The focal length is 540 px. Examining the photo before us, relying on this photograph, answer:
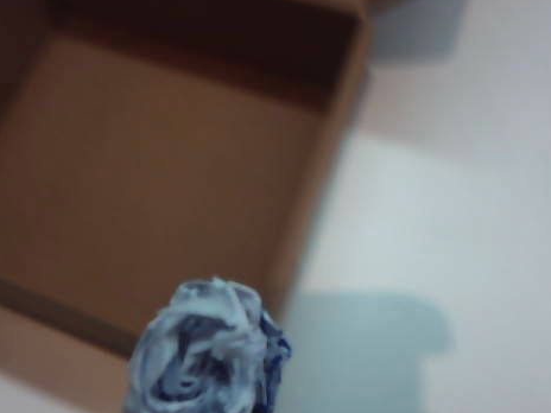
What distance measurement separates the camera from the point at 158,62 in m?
0.330

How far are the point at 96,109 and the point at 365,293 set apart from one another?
7.41 inches

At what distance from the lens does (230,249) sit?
0.286m

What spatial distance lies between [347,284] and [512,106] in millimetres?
139

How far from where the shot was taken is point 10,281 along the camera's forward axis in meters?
0.284

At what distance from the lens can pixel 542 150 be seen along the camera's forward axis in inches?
11.85

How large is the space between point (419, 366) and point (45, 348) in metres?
0.188

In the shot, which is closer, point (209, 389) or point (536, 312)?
point (209, 389)

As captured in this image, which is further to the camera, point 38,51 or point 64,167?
point 38,51

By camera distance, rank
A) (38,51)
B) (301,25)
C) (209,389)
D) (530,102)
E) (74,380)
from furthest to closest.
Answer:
(38,51)
(530,102)
(301,25)
(74,380)
(209,389)

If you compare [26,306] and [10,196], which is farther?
[10,196]

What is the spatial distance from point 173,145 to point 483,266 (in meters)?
0.179

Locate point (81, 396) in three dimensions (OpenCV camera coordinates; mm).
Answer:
(-96, 94, 263)

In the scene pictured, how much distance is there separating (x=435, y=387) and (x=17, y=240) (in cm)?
23.0

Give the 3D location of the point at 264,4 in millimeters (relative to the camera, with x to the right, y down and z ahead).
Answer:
(-6, -106, 285)

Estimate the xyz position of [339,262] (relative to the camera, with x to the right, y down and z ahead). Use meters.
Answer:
(0.033, 0.029, 0.283)

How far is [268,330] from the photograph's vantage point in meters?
0.103

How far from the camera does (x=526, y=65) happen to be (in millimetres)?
320

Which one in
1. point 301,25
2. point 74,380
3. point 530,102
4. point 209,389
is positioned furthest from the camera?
point 530,102

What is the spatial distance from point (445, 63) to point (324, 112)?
0.078 m

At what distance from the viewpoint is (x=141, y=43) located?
0.336 m

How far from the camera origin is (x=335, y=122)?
0.812 ft

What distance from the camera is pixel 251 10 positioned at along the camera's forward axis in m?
0.292
